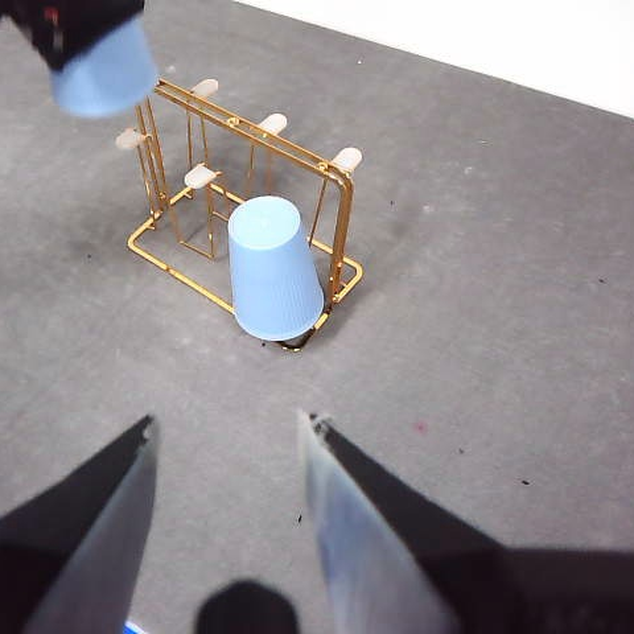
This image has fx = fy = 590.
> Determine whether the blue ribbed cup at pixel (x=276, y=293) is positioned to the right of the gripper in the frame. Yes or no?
Yes
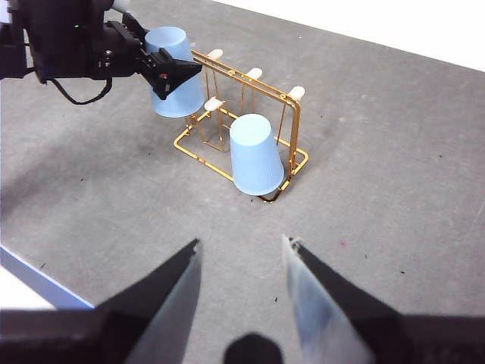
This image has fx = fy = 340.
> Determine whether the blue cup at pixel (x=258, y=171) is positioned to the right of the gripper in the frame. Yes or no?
Yes
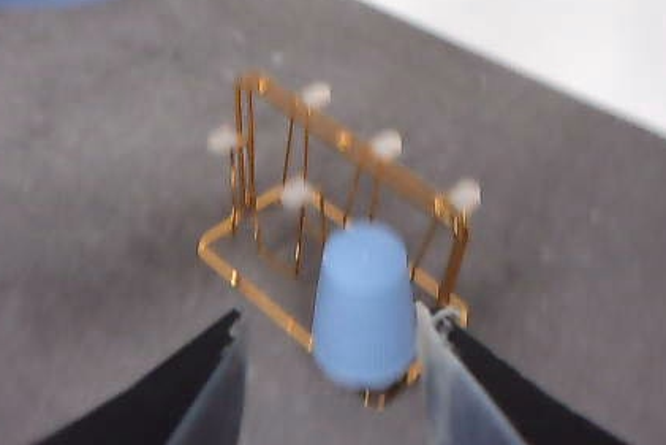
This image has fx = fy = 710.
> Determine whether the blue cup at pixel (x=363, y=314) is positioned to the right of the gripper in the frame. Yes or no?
Yes
